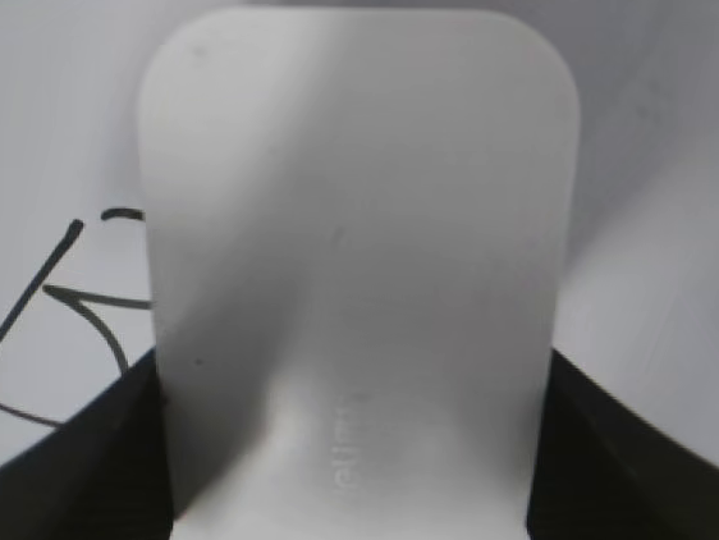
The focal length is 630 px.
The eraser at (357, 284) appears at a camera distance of 10 centimetres.
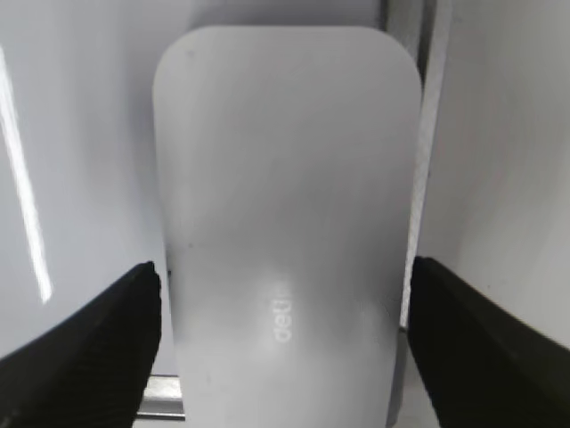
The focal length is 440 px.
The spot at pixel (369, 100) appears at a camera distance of 10 centimetres.
